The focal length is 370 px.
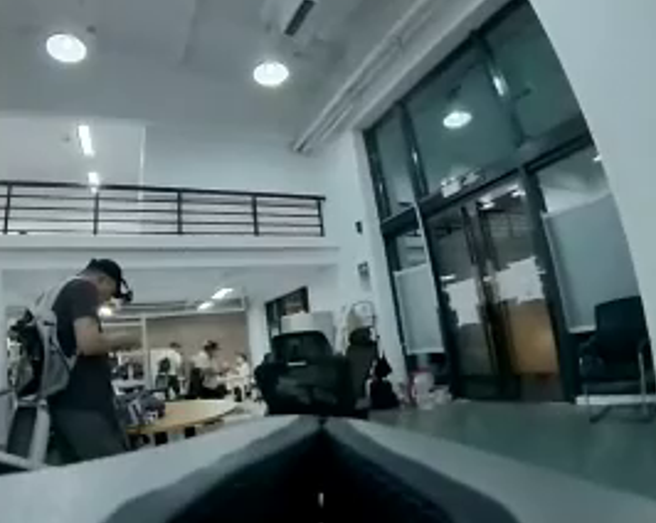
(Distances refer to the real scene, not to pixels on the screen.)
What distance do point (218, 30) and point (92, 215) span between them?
11.571 ft

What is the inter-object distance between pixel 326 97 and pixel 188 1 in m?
2.784

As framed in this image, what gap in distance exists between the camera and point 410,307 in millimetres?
5421

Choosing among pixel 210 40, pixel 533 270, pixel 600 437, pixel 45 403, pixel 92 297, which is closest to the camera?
pixel 45 403

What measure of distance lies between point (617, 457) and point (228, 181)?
20.446ft

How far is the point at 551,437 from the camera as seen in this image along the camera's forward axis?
2.601m

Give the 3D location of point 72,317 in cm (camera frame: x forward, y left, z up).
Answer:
(147.4, 114.3, -26.2)

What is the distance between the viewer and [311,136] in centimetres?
656.7

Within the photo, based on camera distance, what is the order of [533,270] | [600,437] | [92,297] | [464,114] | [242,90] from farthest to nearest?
[242,90]
[464,114]
[533,270]
[600,437]
[92,297]

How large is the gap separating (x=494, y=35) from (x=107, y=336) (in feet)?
16.370

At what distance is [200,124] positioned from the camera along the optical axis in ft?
19.756

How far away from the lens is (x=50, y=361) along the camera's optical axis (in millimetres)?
1364

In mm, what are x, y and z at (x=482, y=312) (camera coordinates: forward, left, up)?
(4260, -1841, -619)

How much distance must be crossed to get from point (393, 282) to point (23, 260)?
209.60 inches

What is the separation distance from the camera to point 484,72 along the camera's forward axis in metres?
4.119

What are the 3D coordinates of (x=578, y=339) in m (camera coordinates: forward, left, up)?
(3.245, -2.460, -0.794)

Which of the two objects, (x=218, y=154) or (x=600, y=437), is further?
(x=218, y=154)

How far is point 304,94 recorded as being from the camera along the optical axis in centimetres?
676.1

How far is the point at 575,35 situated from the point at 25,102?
23.758 ft

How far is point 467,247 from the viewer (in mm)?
4461

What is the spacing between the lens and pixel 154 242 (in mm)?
5085

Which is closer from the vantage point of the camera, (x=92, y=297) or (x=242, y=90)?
(x=92, y=297)

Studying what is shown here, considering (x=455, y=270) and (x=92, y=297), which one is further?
(x=455, y=270)
